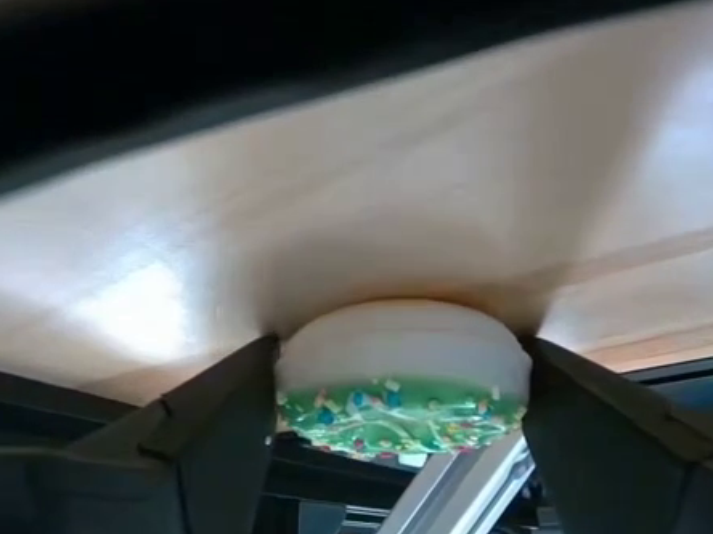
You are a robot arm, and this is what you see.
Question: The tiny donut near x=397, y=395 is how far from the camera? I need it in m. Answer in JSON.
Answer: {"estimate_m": 0.083}

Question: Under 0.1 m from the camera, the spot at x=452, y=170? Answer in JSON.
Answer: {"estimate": true}

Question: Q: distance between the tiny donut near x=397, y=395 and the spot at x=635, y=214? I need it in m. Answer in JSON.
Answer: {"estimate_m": 0.044}

